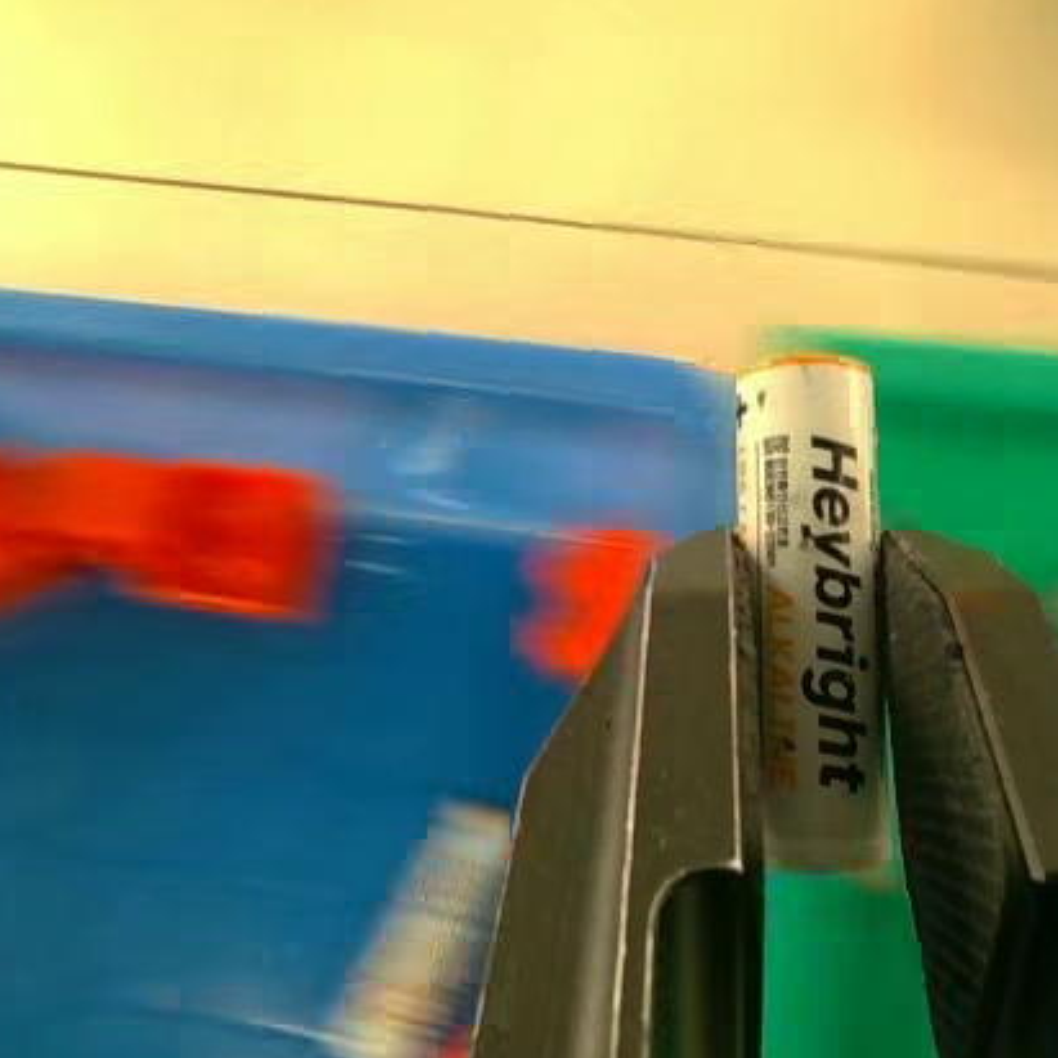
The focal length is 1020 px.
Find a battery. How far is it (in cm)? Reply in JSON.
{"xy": [812, 606], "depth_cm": 8.7}
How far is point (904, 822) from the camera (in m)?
0.082
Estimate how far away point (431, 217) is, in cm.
26.4
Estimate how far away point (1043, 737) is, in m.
0.063
